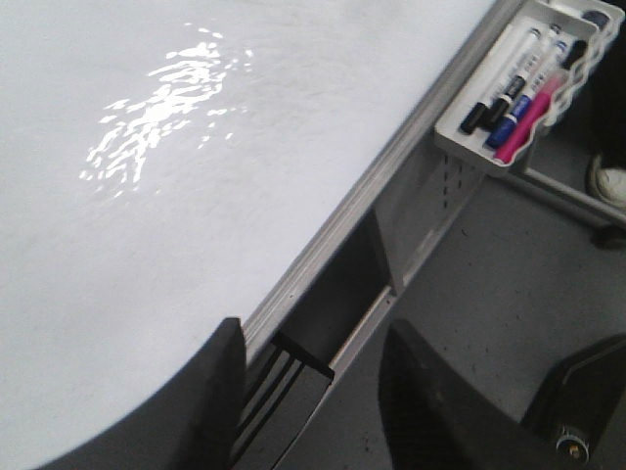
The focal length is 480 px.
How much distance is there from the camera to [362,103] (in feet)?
1.048

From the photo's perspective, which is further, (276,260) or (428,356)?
(276,260)

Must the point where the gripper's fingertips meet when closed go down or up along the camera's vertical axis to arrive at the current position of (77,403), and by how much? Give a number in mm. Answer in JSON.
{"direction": "down", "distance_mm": 67}

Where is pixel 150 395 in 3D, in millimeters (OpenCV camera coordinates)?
(-93, 102, 278)

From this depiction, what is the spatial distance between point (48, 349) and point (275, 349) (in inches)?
8.56

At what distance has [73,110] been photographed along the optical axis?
245 millimetres

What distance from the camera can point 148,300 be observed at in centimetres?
27.1

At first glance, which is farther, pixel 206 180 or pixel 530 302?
pixel 530 302

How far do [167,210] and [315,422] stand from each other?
900mm

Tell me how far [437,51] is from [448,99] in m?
0.034

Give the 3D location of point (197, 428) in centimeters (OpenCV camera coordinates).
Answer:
(-1.7, 3.1, 7.1)

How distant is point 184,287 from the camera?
0.280 m

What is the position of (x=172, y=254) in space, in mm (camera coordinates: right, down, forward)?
(-80, 22, 275)

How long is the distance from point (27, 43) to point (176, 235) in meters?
0.118

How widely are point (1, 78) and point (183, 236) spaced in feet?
0.378

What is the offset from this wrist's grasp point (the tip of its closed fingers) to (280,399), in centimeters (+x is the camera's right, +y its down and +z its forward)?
(-3.4, 15.6, 38.0)

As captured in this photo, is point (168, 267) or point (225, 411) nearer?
point (225, 411)

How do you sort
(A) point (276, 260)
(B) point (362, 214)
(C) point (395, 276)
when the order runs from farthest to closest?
(C) point (395, 276) → (B) point (362, 214) → (A) point (276, 260)

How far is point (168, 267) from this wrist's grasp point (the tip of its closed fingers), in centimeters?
17.8

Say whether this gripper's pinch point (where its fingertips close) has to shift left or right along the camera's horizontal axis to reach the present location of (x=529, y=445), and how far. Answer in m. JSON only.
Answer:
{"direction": "right", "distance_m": 0.031}

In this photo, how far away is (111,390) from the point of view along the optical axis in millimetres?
267

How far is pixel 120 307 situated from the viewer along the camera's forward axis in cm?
26.5

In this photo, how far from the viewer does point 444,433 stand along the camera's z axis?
7.1cm

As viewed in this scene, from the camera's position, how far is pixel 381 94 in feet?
1.068

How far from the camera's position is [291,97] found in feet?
0.972

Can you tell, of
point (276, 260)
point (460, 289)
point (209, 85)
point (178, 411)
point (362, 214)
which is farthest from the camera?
point (460, 289)

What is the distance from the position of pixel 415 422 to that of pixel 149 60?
234 mm
